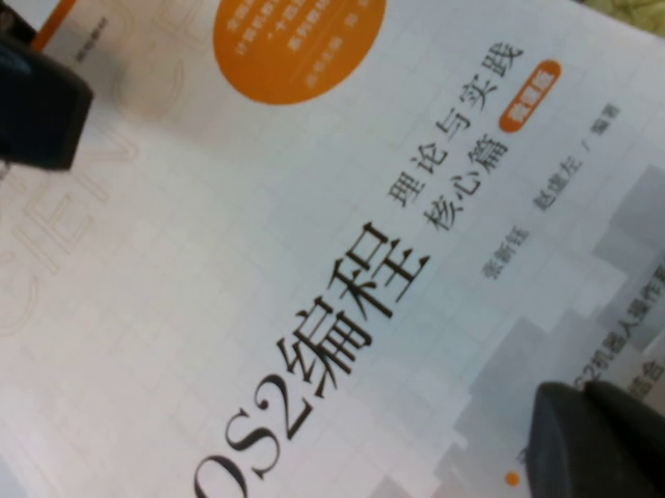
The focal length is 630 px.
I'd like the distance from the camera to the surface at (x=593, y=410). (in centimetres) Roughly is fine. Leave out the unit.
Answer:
10
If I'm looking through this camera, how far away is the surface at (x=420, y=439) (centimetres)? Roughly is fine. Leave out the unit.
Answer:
13
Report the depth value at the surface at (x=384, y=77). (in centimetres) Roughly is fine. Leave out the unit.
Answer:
15
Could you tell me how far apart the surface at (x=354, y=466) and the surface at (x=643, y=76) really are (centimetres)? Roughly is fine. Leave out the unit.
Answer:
10
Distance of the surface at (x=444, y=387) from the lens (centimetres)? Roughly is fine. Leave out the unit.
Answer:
13
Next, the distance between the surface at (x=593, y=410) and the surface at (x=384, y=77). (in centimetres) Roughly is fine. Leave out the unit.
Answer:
9
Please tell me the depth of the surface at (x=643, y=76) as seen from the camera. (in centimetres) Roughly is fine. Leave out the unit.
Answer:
13
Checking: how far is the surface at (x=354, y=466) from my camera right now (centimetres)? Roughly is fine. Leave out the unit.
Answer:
13
